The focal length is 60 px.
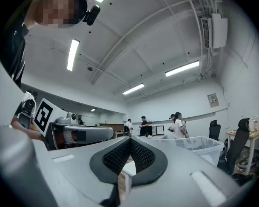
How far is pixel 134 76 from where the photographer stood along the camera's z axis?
110.98 inches

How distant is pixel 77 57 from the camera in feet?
6.033

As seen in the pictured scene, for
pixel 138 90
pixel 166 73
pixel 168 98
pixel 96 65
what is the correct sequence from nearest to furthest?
1. pixel 166 73
2. pixel 96 65
3. pixel 168 98
4. pixel 138 90

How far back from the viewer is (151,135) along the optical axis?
2.553 m

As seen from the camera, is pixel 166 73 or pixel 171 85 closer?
pixel 166 73

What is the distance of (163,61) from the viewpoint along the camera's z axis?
194.2cm

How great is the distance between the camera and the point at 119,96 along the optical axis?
443.8 cm

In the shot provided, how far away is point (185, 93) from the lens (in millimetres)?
2325

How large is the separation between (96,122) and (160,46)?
6.411 m

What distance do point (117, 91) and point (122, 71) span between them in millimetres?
1495

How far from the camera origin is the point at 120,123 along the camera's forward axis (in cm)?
505.7

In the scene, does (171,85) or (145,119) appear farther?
(145,119)

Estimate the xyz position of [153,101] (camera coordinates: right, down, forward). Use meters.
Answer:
(1.354, -0.142, 3.458)

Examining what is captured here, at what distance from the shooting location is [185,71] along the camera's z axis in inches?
78.56

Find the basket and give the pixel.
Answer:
(197, 145)

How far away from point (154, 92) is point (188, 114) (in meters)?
2.057

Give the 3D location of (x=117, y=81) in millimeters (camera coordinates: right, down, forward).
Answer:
(-594, -1142, 3198)

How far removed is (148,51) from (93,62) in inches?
84.22
